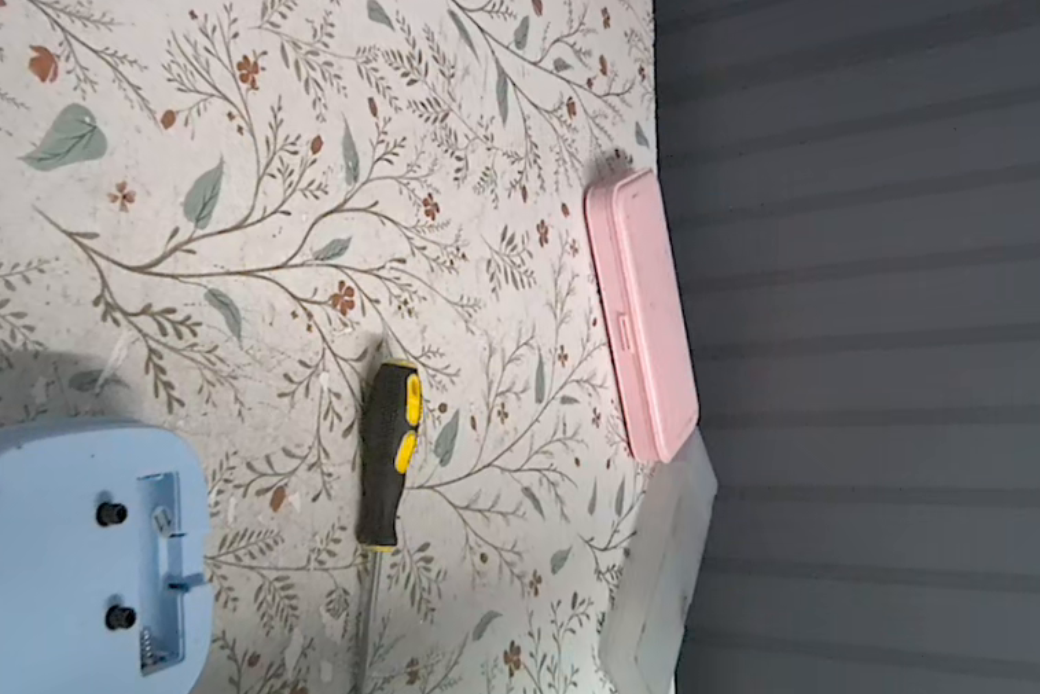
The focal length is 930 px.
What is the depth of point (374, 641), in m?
0.430
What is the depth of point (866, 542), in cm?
71.1
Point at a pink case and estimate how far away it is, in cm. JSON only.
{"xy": [628, 223], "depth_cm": 66.1}
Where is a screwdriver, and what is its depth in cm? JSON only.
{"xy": [390, 422], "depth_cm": 42.5}
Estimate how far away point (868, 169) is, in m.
0.745
